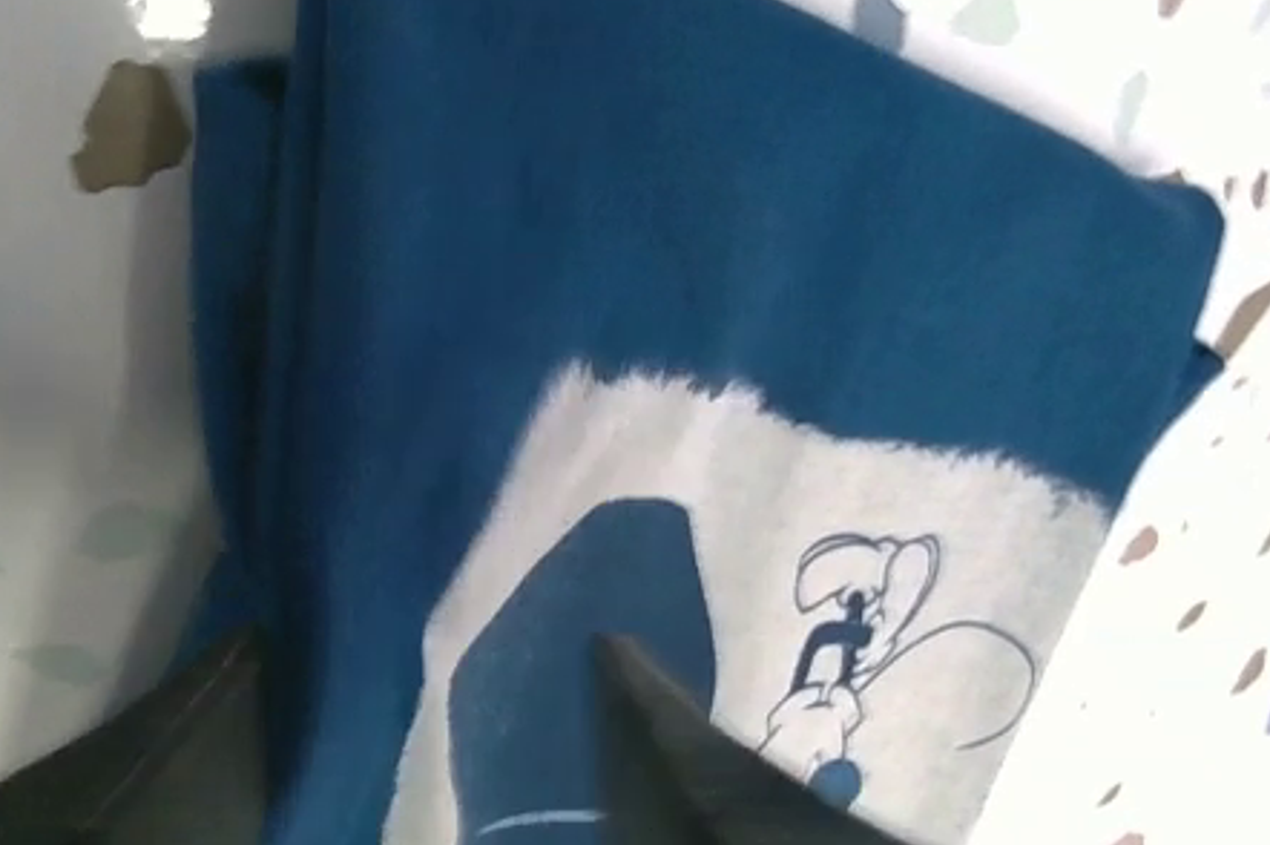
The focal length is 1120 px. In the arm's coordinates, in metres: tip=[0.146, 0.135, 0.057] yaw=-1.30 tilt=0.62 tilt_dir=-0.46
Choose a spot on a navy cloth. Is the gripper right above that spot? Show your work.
Navy cloth: at (541, 145)
Going straight down, the gripper lands at: (369, 587)
Error right in the image ~ 0.033 m
Error up in the image ~ 0.060 m
Image right, in the arm's axes = (cos(yaw), sin(yaw)) = (cos(-1.30), sin(-1.30)) = (0.267, -0.964)
Image up, in the arm's axes = (-sin(yaw), cos(yaw)) = (0.964, 0.267)
Move = error right * image right + error up * image up = 0.033 * (0.267, -0.964) + 0.060 * (0.964, 0.267) = (0.067, -0.016) m
Target = tip + move = (0.146, 0.135) + (0.067, -0.016) = (0.213, 0.119) m
Distance to move = sqrt(0.067**2 + (-0.016)**2) = 0.069 m
Lined up (within 0.02 m)? 0.069 >= 0.02, so no
